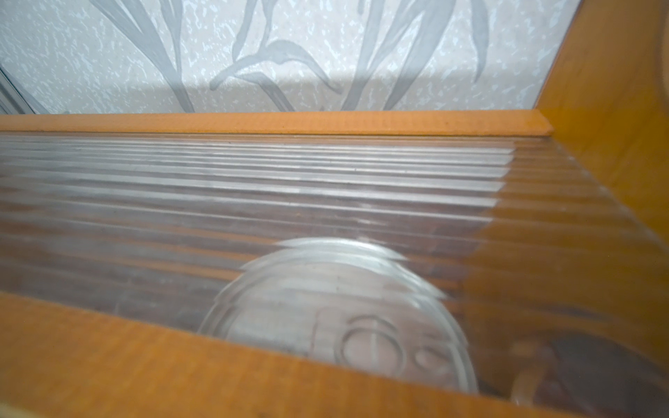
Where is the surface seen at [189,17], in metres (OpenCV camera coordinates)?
(-0.193, -0.252, 0.328)

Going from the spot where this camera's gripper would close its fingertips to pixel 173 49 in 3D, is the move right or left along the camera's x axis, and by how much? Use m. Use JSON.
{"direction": "left", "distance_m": 0.234}

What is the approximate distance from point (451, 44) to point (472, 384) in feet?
1.11

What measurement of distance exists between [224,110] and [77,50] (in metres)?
0.26

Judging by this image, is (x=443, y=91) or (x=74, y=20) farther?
(x=74, y=20)

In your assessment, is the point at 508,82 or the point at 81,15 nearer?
the point at 508,82

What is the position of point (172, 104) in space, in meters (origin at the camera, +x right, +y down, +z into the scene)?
(-0.271, -0.174, 0.413)

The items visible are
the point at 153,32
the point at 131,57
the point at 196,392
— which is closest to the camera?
the point at 196,392

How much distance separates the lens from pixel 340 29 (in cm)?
30.0

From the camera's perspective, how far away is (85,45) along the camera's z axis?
0.38 metres

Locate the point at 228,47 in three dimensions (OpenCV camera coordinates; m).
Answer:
(-0.143, -0.220, 0.341)

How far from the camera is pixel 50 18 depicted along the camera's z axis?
0.37 m

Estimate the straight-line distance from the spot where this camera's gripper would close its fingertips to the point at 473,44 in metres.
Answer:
0.35

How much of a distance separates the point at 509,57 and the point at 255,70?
0.33 m

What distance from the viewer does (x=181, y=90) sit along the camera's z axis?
39.4cm

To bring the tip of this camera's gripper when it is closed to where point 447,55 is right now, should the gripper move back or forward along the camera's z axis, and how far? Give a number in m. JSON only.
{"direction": "forward", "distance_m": 0.196}

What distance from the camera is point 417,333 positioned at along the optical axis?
74 mm

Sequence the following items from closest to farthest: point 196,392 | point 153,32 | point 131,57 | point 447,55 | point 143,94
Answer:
point 196,392
point 447,55
point 153,32
point 131,57
point 143,94

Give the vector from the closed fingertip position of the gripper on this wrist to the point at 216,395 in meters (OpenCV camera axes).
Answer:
(-0.029, -0.007, -0.036)

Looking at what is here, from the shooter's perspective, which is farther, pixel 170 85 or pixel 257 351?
pixel 170 85

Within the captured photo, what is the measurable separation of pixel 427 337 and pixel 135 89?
552 millimetres

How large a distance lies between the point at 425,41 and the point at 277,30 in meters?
0.19

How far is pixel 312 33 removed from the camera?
30.9cm

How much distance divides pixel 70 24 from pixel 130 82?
0.10m

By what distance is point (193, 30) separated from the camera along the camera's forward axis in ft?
1.11

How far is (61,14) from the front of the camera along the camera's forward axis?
0.36m

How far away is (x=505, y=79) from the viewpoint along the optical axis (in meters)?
0.29
